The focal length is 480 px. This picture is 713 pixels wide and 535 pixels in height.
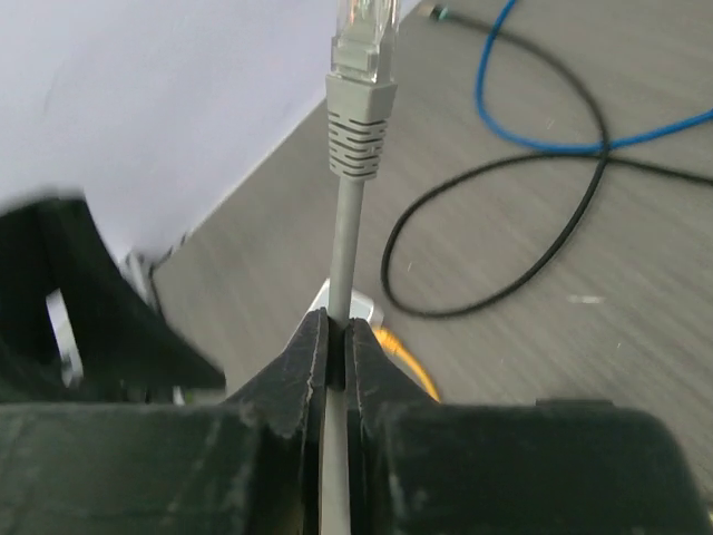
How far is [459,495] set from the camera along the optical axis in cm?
3.1

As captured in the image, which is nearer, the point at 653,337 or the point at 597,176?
the point at 653,337

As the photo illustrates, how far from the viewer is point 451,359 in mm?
413

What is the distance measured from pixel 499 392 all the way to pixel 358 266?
193mm

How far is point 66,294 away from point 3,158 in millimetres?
463

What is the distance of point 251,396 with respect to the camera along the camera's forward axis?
0.265ft

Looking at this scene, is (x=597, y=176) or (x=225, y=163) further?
(x=225, y=163)

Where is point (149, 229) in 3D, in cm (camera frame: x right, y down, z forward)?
(-31.3, -5.8, 72.3)

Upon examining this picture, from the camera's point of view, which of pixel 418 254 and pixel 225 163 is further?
pixel 225 163

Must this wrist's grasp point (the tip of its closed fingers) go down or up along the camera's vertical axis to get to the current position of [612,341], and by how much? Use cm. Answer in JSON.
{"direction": "down", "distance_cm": 3.7}

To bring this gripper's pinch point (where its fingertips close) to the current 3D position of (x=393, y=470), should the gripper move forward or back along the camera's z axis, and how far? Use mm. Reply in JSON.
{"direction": "back", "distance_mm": 116}

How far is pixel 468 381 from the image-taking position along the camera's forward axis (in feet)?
1.307

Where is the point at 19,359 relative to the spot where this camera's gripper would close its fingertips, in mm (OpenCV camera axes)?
(-117, 16, 23)

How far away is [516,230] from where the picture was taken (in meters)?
0.430

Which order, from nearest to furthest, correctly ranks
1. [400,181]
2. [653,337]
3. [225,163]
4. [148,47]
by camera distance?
[653,337] < [400,181] < [148,47] < [225,163]

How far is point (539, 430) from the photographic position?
34 mm

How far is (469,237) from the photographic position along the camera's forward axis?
1.482 ft

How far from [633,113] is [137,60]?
21.14 inches

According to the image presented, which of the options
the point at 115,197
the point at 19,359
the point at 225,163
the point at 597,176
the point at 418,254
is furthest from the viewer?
the point at 225,163

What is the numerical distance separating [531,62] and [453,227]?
7.63 inches

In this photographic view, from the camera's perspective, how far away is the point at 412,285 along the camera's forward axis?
462mm

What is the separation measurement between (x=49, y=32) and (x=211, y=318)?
1.183ft

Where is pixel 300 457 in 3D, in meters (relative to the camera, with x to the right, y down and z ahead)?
(-0.006, 0.019, 0.048)

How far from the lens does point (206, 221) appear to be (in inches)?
26.51

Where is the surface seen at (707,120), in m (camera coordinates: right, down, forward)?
(0.279, -0.116, 0.383)

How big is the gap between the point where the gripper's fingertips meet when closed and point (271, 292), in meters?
0.415

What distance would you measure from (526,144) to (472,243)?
10.8cm
